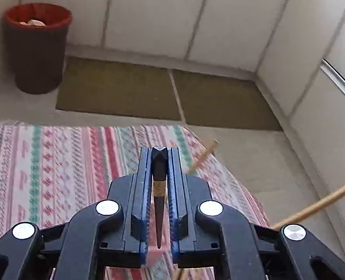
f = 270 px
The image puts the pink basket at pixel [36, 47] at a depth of 802 millimetres.
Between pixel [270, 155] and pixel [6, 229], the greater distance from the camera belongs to pixel [270, 155].
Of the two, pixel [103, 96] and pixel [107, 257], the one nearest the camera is pixel [107, 257].
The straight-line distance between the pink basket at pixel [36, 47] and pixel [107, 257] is 924 millimetres.
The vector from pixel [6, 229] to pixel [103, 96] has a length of 762 millimetres.
